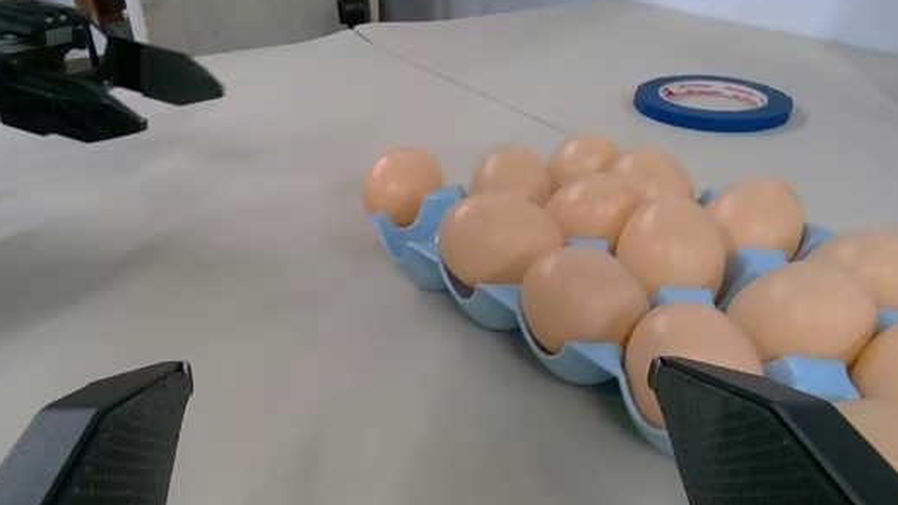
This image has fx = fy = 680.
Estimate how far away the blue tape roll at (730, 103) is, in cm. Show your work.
True span ≈ 11.9 cm
Endpoints: (635, 103), (792, 103)
Apparent span = 792 - 635 = 157 px
Distance = focal length × true span / apparent span = 680 × 11.9 / 157 = 51.5 cm
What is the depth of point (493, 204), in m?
0.279
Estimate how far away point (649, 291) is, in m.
0.264
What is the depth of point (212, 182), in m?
0.445
